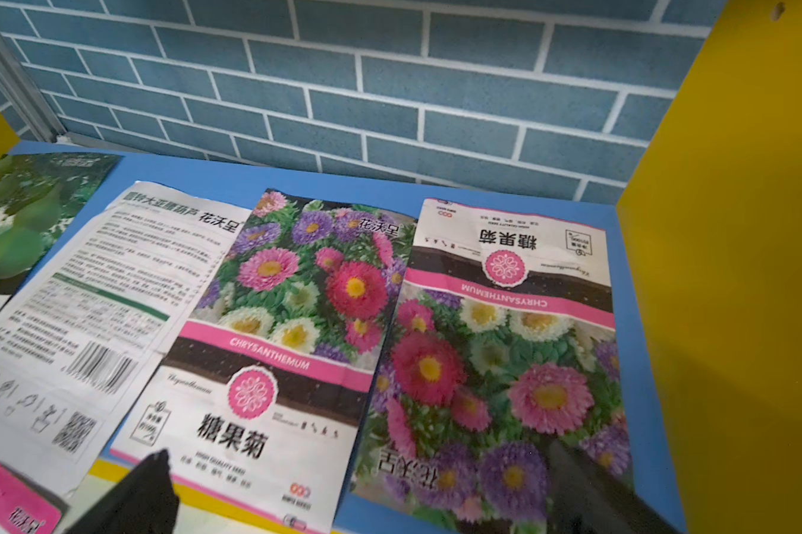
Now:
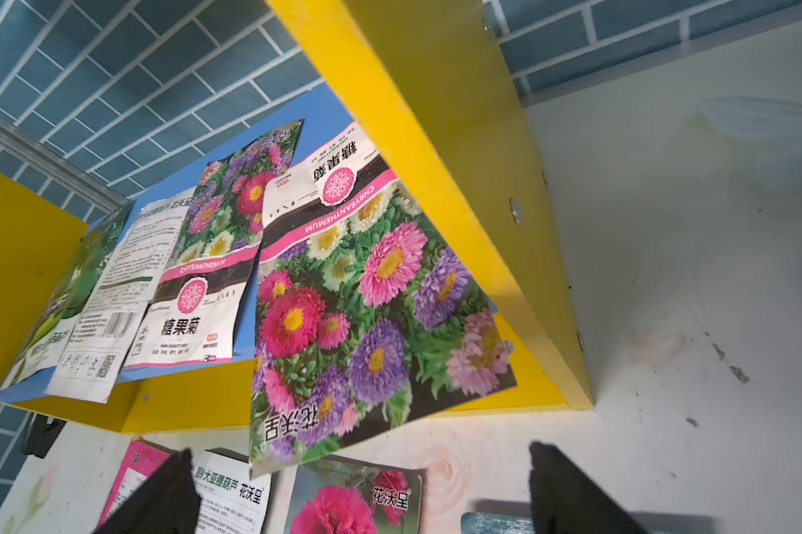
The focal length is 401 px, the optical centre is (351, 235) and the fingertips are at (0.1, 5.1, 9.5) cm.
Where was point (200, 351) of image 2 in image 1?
[277, 504]
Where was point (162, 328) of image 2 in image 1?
[199, 423]
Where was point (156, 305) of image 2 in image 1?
[185, 374]
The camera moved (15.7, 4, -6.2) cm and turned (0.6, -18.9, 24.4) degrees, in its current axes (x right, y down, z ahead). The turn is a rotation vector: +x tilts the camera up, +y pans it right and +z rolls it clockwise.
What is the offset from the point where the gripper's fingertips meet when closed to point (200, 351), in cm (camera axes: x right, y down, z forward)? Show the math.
In image 1: (277, 504)
Lens distortion: small
Corrected for the turn = (277, 504) rotated by (-0.6, 18.9, -24.4) degrees = (532, 500)
Parallax in x = 532 - 200 = 332 px
Pixels from centre = 532 - 351 = 181 px
Depth = (focal length · move right - pixels from centre · move ahead) / parallax = (401 · 15.7 - 181 · (-6.2)) / 332 = (6295.7 - (-1122.2)) / 332 = 7417.9 / 332 = 22.3 cm
Right of the camera ≈ -8.4 cm
Down from the camera ≈ 6.0 cm
From the fingertips = (right, down, depth) - fingertips = (-8.4, 6.0, 22.3) - (0.1, 5.1, 9.5) = (-8.5, 0.9, 12.8) cm
Between the fingers? no
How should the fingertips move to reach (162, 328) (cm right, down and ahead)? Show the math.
In image 1: (199, 423)
Lens distortion: small
Corrected for the turn = (199, 423) rotated by (-0.6, 18.9, -24.4) degrees = (421, 439)
Parallax in x = 421 - 162 = 259 px
Pixels from centre = 421 - 351 = 70 px
Depth = (focal length · move right - pixels from centre · move ahead) / parallax = (401 · 15.7 - 70 · (-6.2)) / 259 = (6295.7 - (-434)) / 259 = 6729.7 / 259 = 26.0 cm
Right of the camera ≈ -12.2 cm
Down from the camera ≈ 5.6 cm
From the fingertips = (right, down, depth) - fingertips = (-12.2, 5.6, 26.0) - (0.1, 5.1, 9.5) = (-12.3, 0.5, 16.5) cm
Between the fingers? no
